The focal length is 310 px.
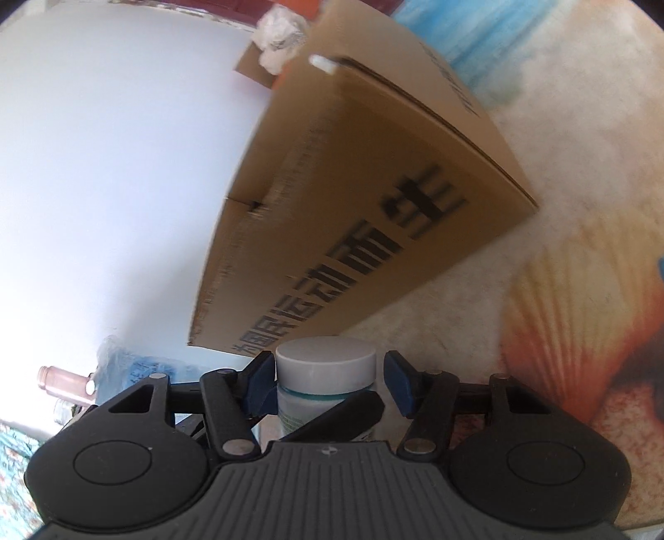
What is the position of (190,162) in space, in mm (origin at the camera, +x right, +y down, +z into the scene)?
(-508, -443, 994)

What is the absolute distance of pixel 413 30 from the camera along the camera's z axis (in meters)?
0.273

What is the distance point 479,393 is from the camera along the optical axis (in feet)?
0.280

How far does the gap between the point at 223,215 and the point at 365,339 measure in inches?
10.42

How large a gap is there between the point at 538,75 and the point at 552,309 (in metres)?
0.138

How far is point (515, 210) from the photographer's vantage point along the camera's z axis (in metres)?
0.117

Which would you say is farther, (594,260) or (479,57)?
(479,57)

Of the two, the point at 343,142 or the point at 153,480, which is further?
the point at 343,142

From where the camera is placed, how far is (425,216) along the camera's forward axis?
12.2cm

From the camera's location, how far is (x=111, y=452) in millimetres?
44

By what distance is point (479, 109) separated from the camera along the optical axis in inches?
5.72

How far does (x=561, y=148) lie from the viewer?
0.109 metres

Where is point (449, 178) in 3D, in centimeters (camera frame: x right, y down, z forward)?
(4.4, -3.8, 10.3)

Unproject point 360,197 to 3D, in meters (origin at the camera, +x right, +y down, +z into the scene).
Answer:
(0.012, -0.032, 0.113)

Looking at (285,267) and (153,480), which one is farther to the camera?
(285,267)

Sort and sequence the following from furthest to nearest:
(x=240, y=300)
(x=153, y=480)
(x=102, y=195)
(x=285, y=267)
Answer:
(x=102, y=195), (x=240, y=300), (x=285, y=267), (x=153, y=480)

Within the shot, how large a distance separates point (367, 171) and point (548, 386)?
0.358 ft

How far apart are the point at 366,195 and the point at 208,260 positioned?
282 mm

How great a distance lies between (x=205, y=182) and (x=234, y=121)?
14.22 inches

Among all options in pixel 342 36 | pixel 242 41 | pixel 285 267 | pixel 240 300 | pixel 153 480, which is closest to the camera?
pixel 153 480

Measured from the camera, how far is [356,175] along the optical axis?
102mm

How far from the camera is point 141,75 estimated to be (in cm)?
97.7

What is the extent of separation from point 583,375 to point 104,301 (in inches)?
38.61
